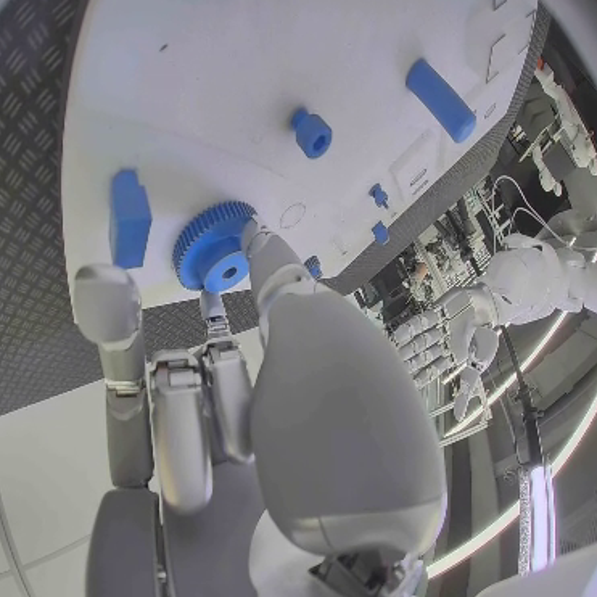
Query: From the blue block @ (x=132, y=214), how far is point (x=415, y=129)?
Result: The estimated distance from point (x=415, y=129) to the blue block @ (x=132, y=214) is 205 millimeters.
Query: Depth comparison between the blue block @ (x=132, y=214) and the gear @ (x=216, y=248): which is farther?
Result: Out of the blue block @ (x=132, y=214) and the gear @ (x=216, y=248), the one further from the camera is the gear.
Query: How far away from the viewer does point (x=415, y=129) sit?
Result: The depth of point (x=415, y=129) is 154 millimeters.
Query: For this image, determine the depth of point (x=263, y=193).
Result: Relative to the camera, point (x=263, y=193) sits at a depth of 127 millimeters.
Query: Point (x=214, y=198) — depth?
Result: Point (x=214, y=198) is at a depth of 107 millimeters.
